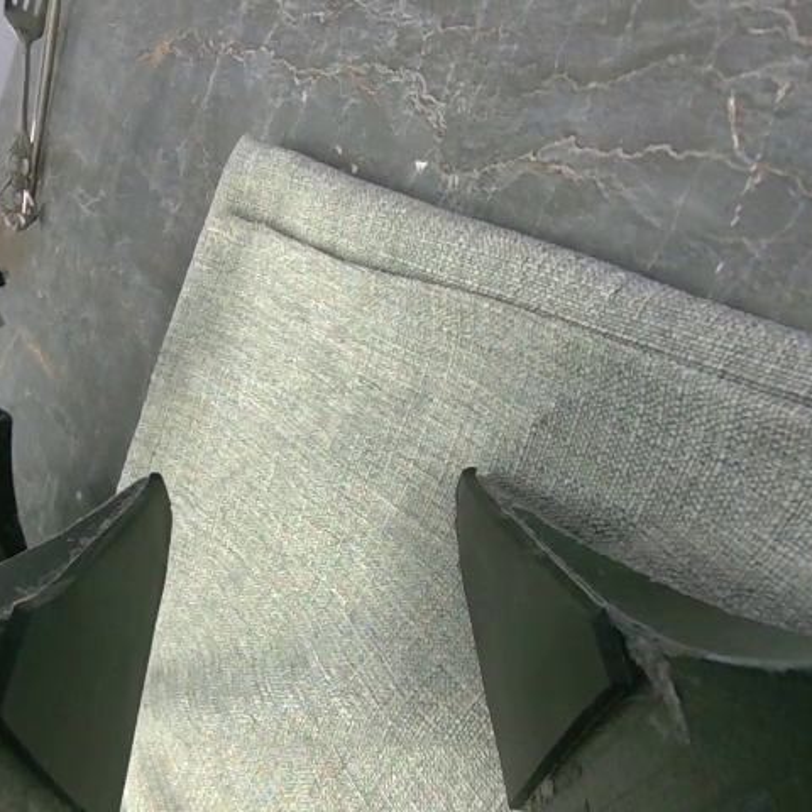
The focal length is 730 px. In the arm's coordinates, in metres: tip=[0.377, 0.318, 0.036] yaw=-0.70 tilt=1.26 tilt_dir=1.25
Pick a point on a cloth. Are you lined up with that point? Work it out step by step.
Cloth: at (401, 347)
Spot straight below the gripper: (409, 497)
Gap right in the image ≈ 0.000 m
Gap up in the image ≈ 0.036 m
Image right, in the arm's axes = (cos(yaw), sin(yaw)) = (cos(-0.70), sin(-0.70)) = (0.765, -0.644)
Image up, in the arm's axes = (-sin(yaw), cos(yaw)) = (0.644, 0.765)
Move = gap right * image right + gap up * image up = 0.000 * (0.765, -0.644) + 0.036 * (0.644, 0.765) = (0.023, 0.028) m
Goal = tip + move = (0.377, 0.318) + (0.023, 0.028) = (0.400, 0.346) m
Length of the move = sqrt(0.023^2 + 0.028^2) = 0.036 m
Lined up (within 0.02 m)? 0.036 >= 0.02, so no
